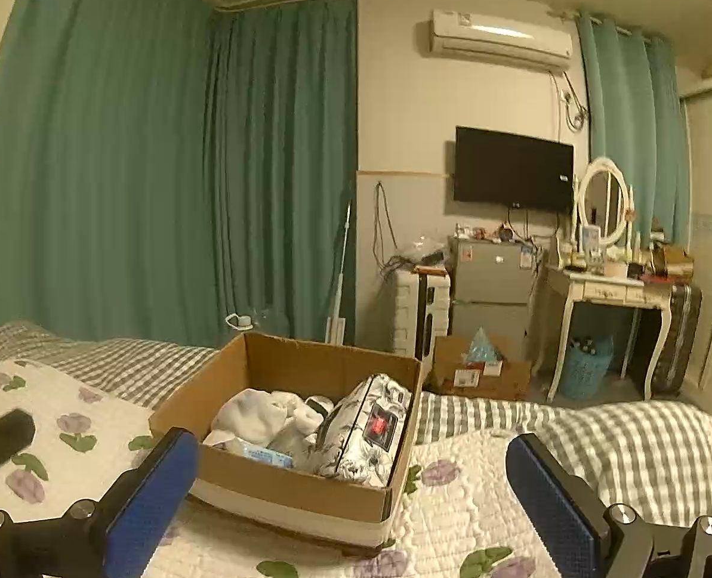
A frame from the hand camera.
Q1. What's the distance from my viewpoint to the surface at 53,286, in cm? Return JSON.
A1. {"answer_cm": 96.1}

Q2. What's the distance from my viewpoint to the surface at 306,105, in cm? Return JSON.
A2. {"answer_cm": 198.6}

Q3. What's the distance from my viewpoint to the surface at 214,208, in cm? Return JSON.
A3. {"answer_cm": 208.4}

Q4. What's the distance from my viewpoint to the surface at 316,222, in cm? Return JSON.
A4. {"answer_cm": 212.9}

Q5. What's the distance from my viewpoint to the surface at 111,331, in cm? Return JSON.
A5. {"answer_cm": 126.6}

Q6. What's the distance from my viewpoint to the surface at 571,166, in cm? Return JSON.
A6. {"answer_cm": 176.1}

